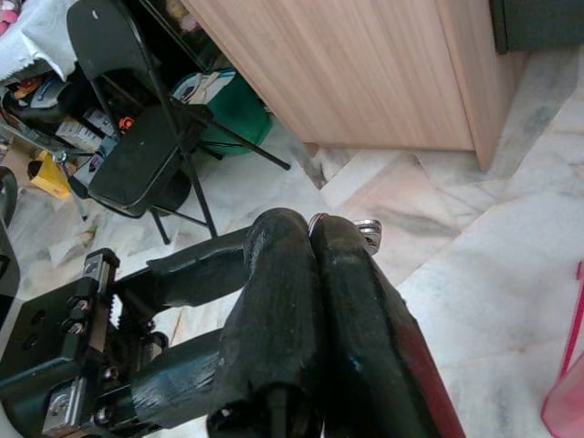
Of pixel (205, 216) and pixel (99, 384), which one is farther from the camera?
Pixel (205, 216)
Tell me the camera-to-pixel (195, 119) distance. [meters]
About 1.086 m
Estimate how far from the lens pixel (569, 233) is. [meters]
About 0.772 m
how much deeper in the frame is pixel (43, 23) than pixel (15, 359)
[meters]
About 1.219 m
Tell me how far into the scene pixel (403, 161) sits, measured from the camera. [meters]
About 1.092 m
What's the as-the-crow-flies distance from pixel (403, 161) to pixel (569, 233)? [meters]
About 0.454 m
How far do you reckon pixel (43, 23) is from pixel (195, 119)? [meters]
About 0.781 m
